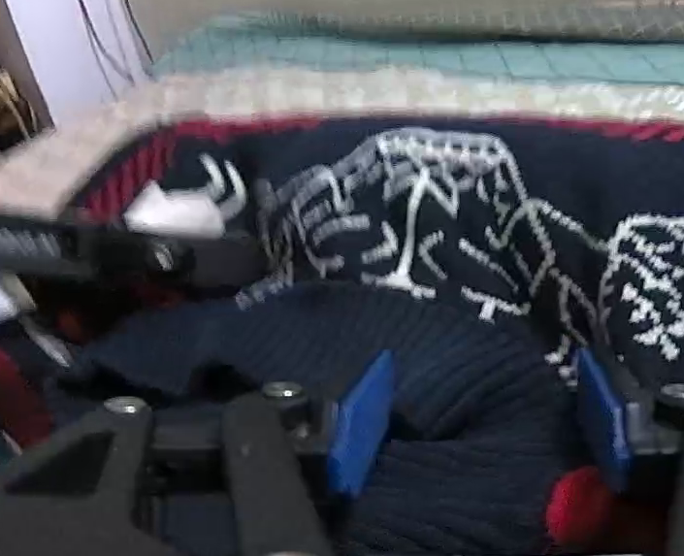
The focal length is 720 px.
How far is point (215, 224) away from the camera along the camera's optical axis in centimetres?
28.9

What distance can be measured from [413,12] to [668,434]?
0.553m

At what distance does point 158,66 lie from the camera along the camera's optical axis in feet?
2.511

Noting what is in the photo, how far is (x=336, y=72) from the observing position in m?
0.530

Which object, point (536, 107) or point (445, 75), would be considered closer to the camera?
point (536, 107)

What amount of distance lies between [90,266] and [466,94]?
0.269 m

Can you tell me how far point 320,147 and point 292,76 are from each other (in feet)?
1.033

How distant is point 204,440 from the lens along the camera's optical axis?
3.79 inches

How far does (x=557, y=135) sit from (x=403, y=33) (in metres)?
0.387

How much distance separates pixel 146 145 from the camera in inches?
12.77

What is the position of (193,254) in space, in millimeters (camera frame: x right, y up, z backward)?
(-51, 7, -243)

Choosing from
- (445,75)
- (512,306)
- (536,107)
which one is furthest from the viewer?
(445,75)

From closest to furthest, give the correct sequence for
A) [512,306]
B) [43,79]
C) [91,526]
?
[91,526] < [512,306] < [43,79]

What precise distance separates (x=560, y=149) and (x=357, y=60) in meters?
0.370

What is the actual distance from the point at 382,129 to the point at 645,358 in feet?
0.428

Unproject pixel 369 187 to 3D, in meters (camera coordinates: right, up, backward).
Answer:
(0.009, 0.029, -0.236)

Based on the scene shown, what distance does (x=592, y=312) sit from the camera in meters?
0.175

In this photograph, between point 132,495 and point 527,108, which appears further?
point 527,108

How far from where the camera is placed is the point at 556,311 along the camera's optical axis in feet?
0.607

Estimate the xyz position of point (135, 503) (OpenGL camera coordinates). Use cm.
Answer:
(-2.4, -2.5, -7.6)

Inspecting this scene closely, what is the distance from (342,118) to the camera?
273mm

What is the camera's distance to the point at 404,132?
24.4 cm
